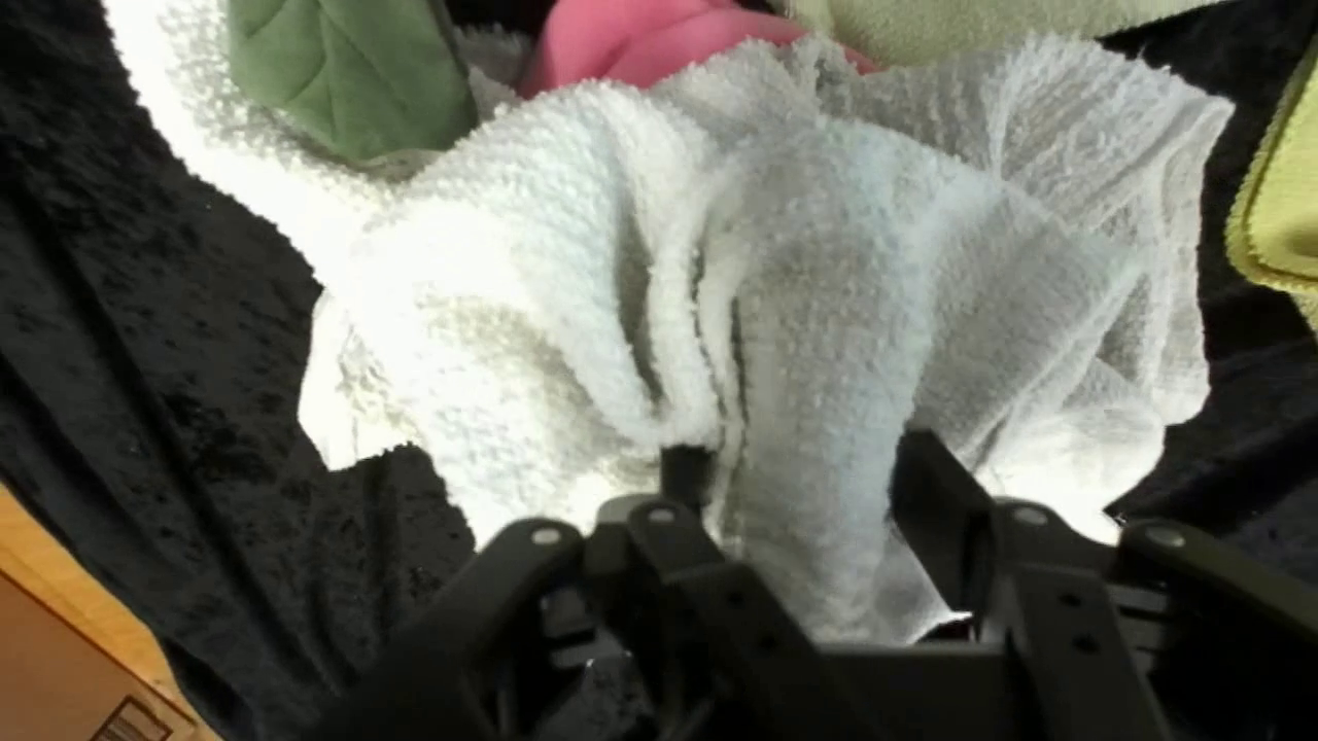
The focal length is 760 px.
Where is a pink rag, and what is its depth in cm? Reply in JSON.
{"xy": [629, 42], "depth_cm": 21.6}
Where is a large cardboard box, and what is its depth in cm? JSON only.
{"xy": [75, 698], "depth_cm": 43.9}
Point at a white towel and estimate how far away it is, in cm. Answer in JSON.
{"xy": [762, 260], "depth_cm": 13.4}
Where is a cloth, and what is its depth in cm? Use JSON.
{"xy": [899, 32], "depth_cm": 19.2}
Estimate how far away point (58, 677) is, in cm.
43.5
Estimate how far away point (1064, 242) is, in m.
0.151
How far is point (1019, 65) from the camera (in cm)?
15.6
